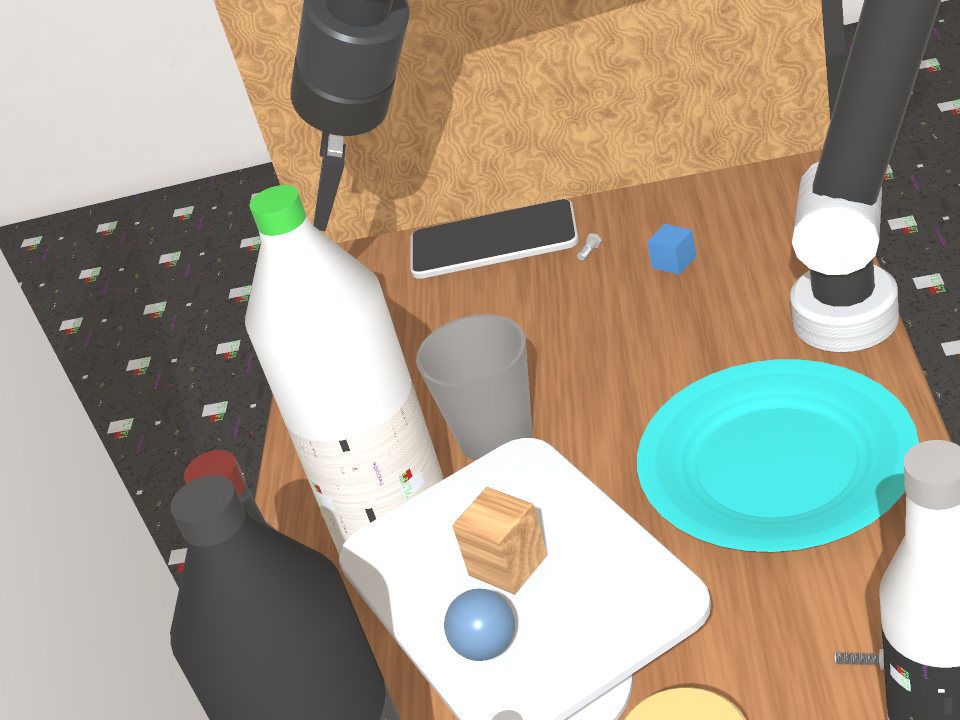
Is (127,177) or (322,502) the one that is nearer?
(322,502)

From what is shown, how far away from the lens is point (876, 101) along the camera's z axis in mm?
952

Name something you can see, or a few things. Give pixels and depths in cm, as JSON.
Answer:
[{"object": "bolt", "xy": [860, 659], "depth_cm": 85.3}, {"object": "phone", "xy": [493, 238], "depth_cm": 130.0}]

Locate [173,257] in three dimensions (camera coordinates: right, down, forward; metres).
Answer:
(-0.707, -0.236, 3.224)

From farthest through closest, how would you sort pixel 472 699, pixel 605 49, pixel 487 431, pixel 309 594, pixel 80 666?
pixel 80 666 → pixel 605 49 → pixel 487 431 → pixel 472 699 → pixel 309 594

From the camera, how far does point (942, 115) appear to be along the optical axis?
9.762 ft

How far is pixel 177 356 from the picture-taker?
291.0cm

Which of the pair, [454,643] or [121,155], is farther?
[121,155]

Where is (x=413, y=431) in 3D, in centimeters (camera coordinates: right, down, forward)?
(-4.4, 4.7, 91.9)

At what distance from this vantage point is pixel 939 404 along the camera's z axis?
7.586ft

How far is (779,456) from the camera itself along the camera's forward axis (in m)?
1.006

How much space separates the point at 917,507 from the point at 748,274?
53.9cm

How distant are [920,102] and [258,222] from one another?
8.222 feet

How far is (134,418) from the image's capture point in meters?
2.775

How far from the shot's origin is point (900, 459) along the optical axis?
3.164 feet

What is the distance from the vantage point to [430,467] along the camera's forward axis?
94.6 centimetres

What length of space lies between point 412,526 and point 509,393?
180 mm

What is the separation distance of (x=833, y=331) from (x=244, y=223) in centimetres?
237.2
